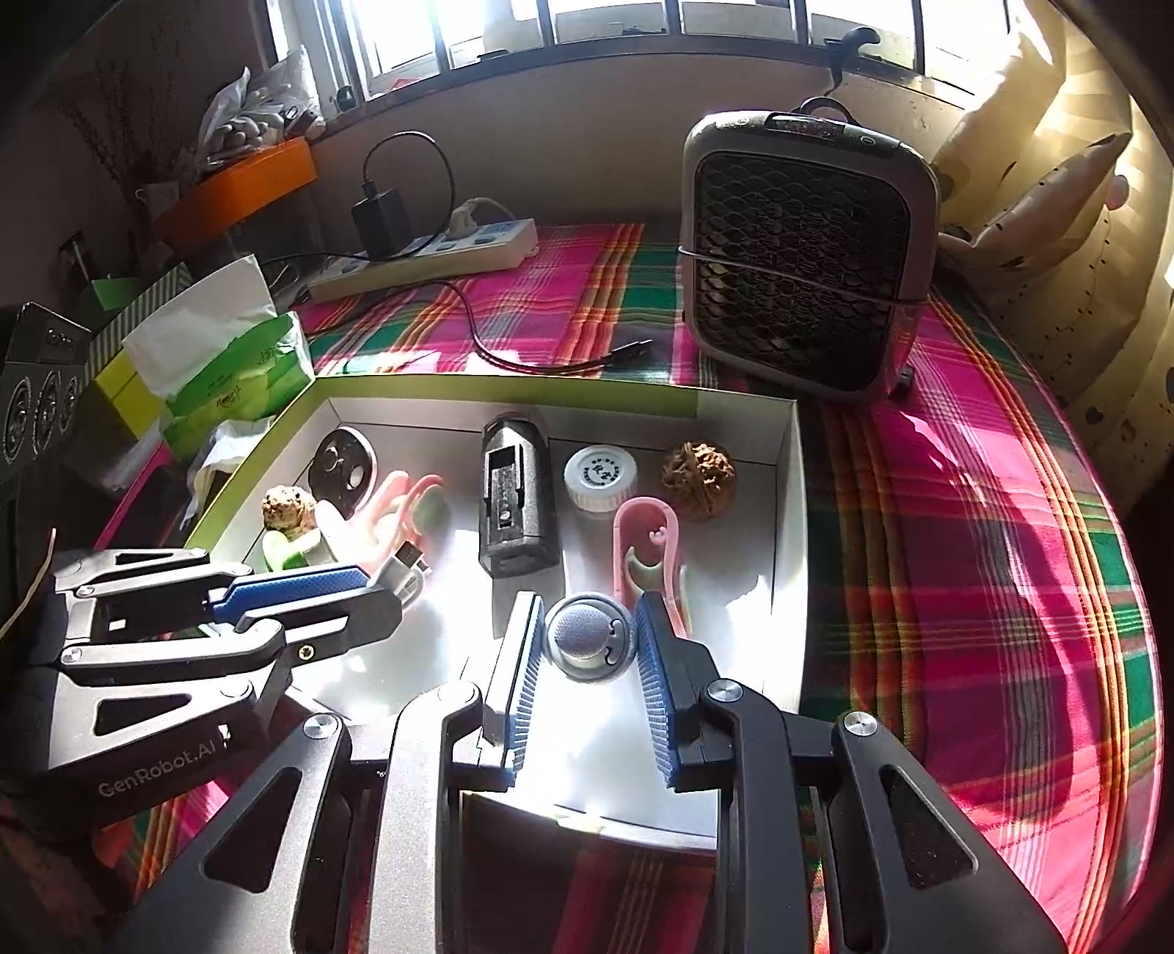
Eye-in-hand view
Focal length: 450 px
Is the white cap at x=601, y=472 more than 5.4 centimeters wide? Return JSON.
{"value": false}
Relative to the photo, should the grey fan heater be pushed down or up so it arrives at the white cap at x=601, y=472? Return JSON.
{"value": "down"}
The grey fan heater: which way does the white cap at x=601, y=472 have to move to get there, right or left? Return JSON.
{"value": "right"}
